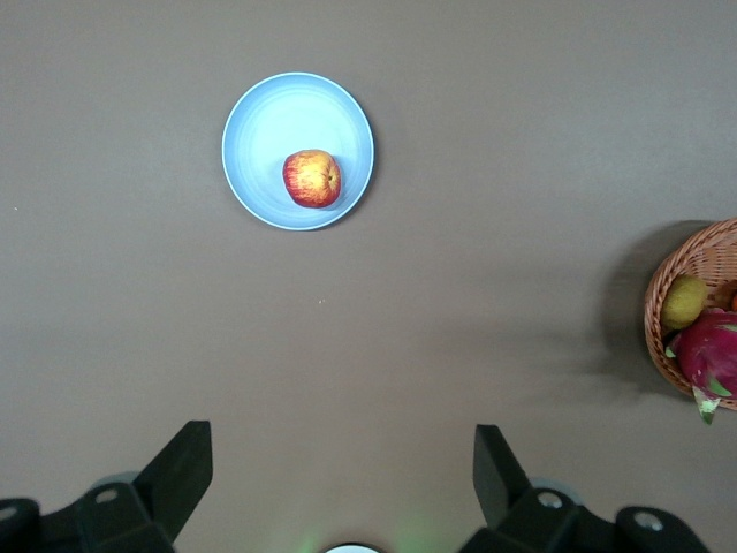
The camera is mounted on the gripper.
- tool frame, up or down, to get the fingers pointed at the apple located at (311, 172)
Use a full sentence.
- For pointing at the apple located at (311, 172), the required vertical shift in the gripper's own frame is up.
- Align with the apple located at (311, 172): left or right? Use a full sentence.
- For alignment with the apple located at (311, 172), the direction of travel is left.
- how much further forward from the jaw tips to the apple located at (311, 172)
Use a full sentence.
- Projected onto the approach axis, the distance from the fingertips to the apple located at (311, 172) comes to 386 mm.
